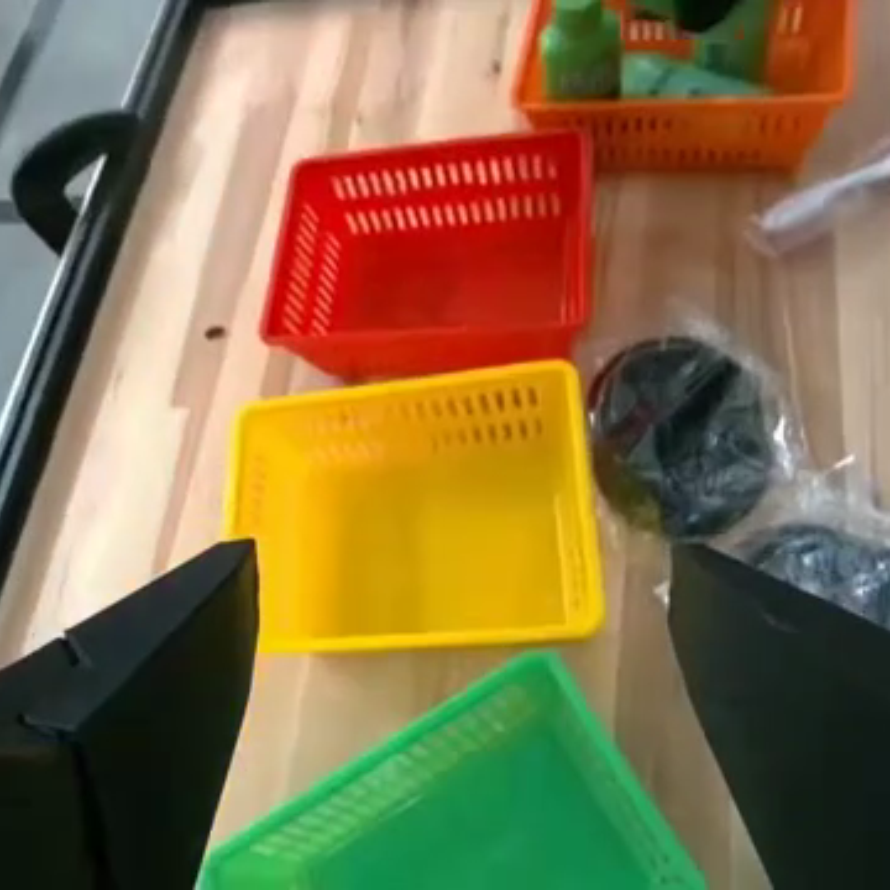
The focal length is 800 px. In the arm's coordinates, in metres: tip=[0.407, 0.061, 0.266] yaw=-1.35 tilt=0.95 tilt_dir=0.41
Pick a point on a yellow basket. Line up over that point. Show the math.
Yellow basket: pixel (406, 503)
Spot straight below the gripper: (583, 836)
Gap right in the picture ≈ -0.064 m
Gap up in the picture ≈ 0.145 m
Picture right, in the arm's axes = (cos(yaw), sin(yaw)) = (cos(-1.35), sin(-1.35)) = (0.219, -0.976)
Picture up, in the arm's axes = (-sin(yaw), cos(yaw)) = (0.976, 0.219)
Move = gap right × picture right + gap up × picture up = -0.064 × (0.219, -0.976) + 0.145 × (0.976, 0.219) = (0.128, 0.094) m
Target = tip + move = (0.407, 0.061) + (0.128, 0.094) = (0.535, 0.155) m
Distance to move = √(0.128² + 0.094²) = 0.159 m
Lined up before the move (within 0.02 m)? 0.159 ≥ 0.02, so no
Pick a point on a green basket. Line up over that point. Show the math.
Green basket: pixel (495, 799)
Spot straight below the gripper: (583, 836)
Gap right in the picture ≈ -0.033 m
Gap up in the picture ≈ 0.014 m
Picture right, in the arm's axes = (cos(yaw), sin(yaw)) = (cos(-1.35), sin(-1.35)) = (0.219, -0.976)
Picture up, in the arm's axes = (-sin(yaw), cos(yaw)) = (0.976, 0.219)
Move = gap right × picture right + gap up × picture up = -0.033 × (0.219, -0.976) + 0.014 × (0.976, 0.219) = (0.006, 0.035) m
Target = tip + move = (0.407, 0.061) + (0.006, 0.035) = (0.413, 0.096) m
Distance to move = √(0.006² + 0.035²) = 0.036 m
Lined up before the move (within 0.02 m)? 0.036 ≥ 0.02, so no
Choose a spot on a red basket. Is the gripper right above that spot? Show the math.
Red basket: pixel (433, 236)
Spot straight below the gripper: (583, 836)
Gap right in the picture ≈ -0.041 m
Gap up in the picture ≈ 0.295 m
Picture right, in the arm's axes = (cos(yaw), sin(yaw)) = (cos(-1.35), sin(-1.35)) = (0.219, -0.976)
Picture up, in the arm's axes = (-sin(yaw), cos(yaw)) = (0.976, 0.219)
Move = gap right × picture right + gap up × picture up = -0.041 × (0.219, -0.976) + 0.295 × (0.976, 0.219) = (0.279, 0.105) m
Target = tip + move = (0.407, 0.061) + (0.279, 0.105) = (0.686, 0.166) m
Distance to move = √(0.279² + 0.105²) = 0.298 m
Lined up (within 0.02 m)? 0.298 ≥ 0.02, so no
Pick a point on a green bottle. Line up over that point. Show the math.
Green bottle: pixel (582, 50)
Spot straight below the gripper: (583, 836)
Gap right in the picture ≈ 0.046 m
Gap up in the picture ≈ 0.317 m
Picture right, in the arm's axes = (cos(yaw), sin(yaw)) = (cos(-1.35), sin(-1.35)) = (0.219, -0.976)
Picture up, in the arm's axes = (-sin(yaw), cos(yaw)) = (0.976, 0.219)
Move = gap right × picture right + gap up × picture up = 0.046 × (0.219, -0.976) + 0.317 × (0.976, 0.219) = (0.319, 0.025) m
Target = tip + move = (0.407, 0.061) + (0.319, 0.025) = (0.726, 0.086) m
Distance to move = √(0.319² + 0.025²) = 0.320 m
Lined up before the move (within 0.02 m)? 0.320 ≥ 0.02, so no
